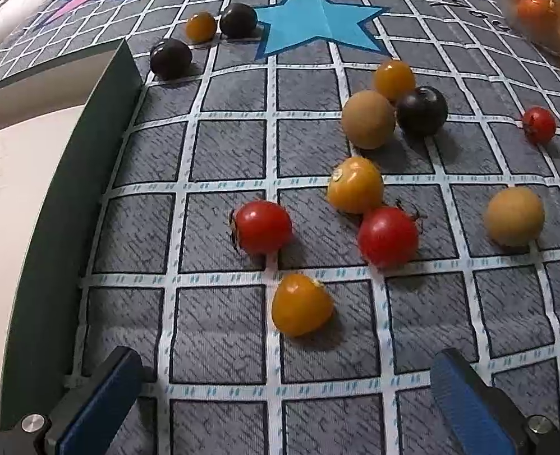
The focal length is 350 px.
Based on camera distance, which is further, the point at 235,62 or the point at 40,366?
the point at 235,62

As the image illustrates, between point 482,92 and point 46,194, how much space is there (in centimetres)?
23.5

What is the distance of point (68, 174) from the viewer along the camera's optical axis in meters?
0.119

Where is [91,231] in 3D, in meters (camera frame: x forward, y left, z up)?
(0.137, 0.083, -0.001)

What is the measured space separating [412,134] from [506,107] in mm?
83

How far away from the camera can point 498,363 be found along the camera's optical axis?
0.337 feet

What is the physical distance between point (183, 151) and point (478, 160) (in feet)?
0.475

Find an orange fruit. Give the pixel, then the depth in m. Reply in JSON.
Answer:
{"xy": [301, 304], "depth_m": 0.107}

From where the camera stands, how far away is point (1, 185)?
0.158 meters

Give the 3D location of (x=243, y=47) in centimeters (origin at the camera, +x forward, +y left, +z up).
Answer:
(20.5, 2.4, 11.9)

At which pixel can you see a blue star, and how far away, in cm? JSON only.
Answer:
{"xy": [314, 20], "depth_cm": 22.3}

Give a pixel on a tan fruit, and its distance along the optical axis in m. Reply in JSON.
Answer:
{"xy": [367, 119], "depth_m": 0.140}

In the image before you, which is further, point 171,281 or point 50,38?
point 50,38

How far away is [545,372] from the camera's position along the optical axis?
9.8 centimetres

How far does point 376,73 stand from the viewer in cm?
16.7

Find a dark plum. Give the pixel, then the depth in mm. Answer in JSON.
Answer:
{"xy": [422, 110], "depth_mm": 143}

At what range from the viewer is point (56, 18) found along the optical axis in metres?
0.301

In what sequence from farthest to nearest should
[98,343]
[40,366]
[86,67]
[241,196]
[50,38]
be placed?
[50,38]
[86,67]
[241,196]
[98,343]
[40,366]

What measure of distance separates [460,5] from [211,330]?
13.67 inches

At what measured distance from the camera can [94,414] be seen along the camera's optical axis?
0.070 metres

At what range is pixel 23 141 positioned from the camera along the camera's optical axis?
176mm
